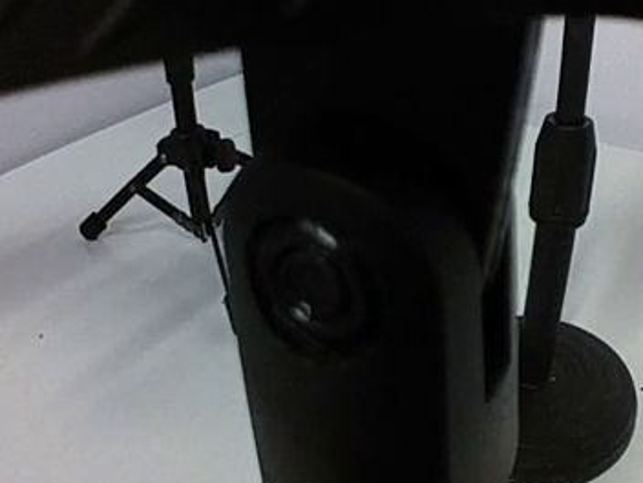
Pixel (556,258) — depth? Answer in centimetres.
24.1 centimetres.

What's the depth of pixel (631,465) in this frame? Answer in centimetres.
25.1 centimetres.

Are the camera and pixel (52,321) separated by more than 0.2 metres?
Yep.

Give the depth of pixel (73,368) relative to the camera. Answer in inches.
13.4 inches.

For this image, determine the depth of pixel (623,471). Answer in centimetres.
25.0 centimetres.

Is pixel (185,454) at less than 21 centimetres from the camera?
Nope.

